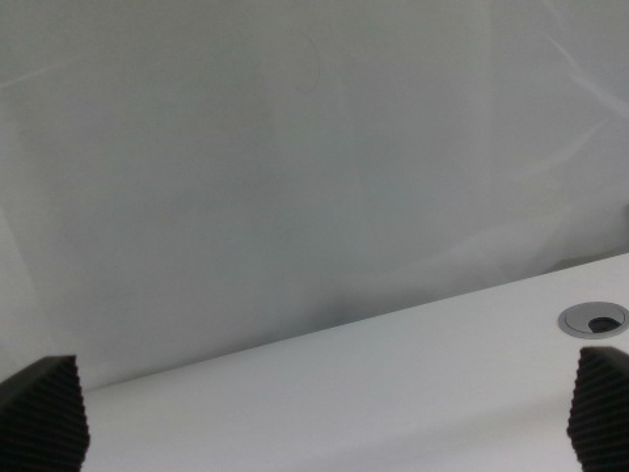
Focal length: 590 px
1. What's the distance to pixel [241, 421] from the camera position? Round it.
50 cm
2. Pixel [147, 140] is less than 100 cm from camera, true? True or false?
true
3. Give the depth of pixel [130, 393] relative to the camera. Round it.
59 cm
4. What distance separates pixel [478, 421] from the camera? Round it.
43 cm
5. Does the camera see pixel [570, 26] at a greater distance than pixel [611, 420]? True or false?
true
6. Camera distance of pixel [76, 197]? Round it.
56 cm
